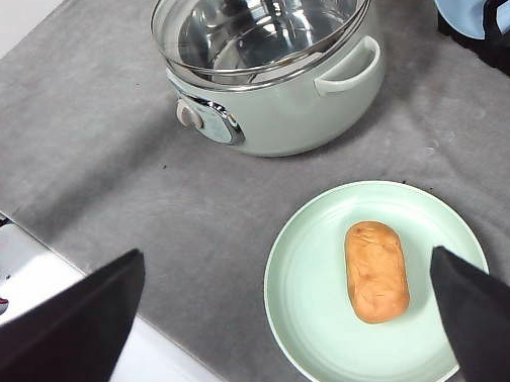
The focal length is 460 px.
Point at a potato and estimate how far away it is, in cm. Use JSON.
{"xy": [376, 271], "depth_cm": 39.1}
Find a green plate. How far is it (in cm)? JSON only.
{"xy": [305, 316], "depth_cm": 42.5}
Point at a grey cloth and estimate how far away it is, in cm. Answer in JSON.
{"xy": [108, 146], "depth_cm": 63.4}
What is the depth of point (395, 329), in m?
0.400
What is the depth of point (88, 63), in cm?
75.5
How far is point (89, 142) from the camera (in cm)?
64.7
